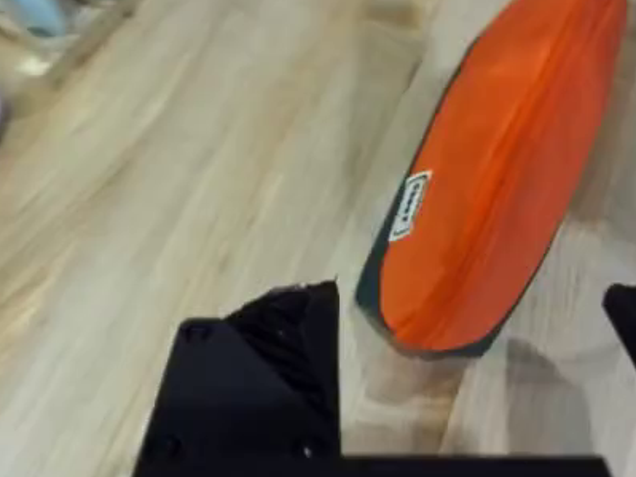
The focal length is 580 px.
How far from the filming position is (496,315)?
26.3 centimetres

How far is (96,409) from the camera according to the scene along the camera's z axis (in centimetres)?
30.3

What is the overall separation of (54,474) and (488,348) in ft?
0.755

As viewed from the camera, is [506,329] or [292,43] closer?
[506,329]

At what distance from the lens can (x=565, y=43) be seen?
26.8 cm

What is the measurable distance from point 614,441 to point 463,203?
158 millimetres

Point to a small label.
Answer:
[408,208]

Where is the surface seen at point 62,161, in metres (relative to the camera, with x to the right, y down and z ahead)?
(-0.154, -0.046, 0.358)

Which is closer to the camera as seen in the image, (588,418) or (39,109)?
(588,418)

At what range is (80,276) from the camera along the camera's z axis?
331mm

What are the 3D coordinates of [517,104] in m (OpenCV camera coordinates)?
(0.088, -0.059, 0.254)

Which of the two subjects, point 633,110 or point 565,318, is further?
point 633,110

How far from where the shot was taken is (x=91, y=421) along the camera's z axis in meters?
0.301

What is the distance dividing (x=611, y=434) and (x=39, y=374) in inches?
11.83

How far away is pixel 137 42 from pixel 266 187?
0.457ft

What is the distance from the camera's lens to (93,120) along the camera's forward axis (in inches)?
14.54

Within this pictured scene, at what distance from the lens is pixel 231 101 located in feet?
1.224

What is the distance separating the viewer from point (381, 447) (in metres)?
0.293
